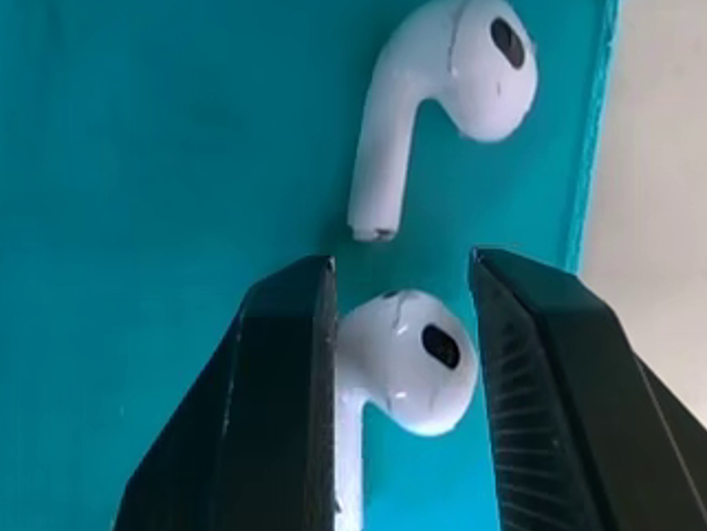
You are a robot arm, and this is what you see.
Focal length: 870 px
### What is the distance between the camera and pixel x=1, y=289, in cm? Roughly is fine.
10

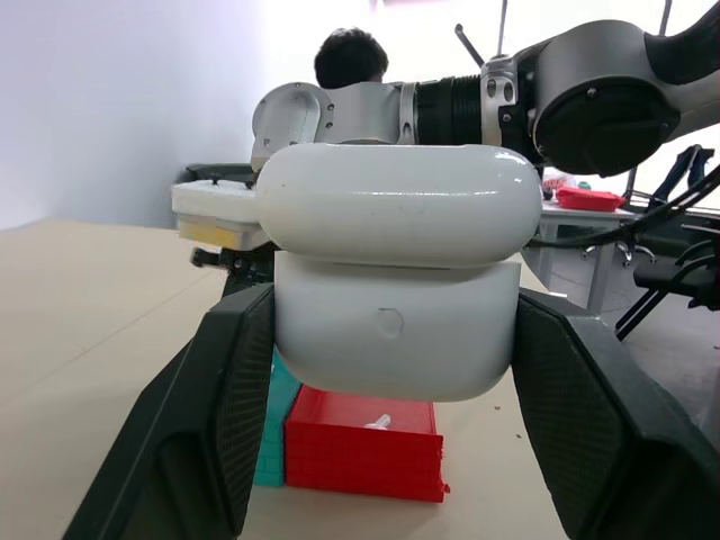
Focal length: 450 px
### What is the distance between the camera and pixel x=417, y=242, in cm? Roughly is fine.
8

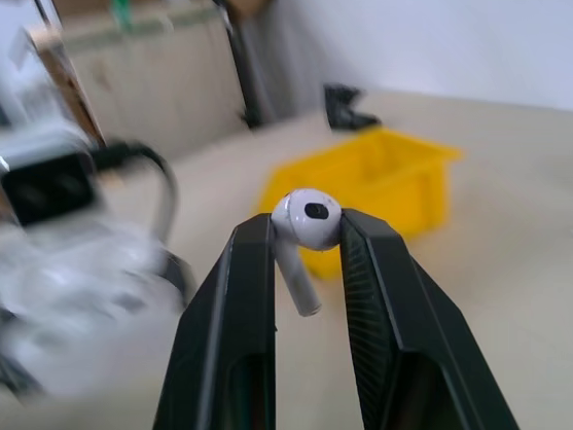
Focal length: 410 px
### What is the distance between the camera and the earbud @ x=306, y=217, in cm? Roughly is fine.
9

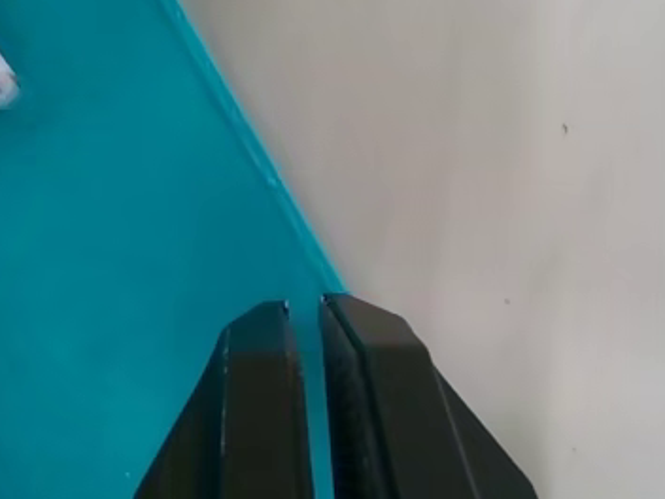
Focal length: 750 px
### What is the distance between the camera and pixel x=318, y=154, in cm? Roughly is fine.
15

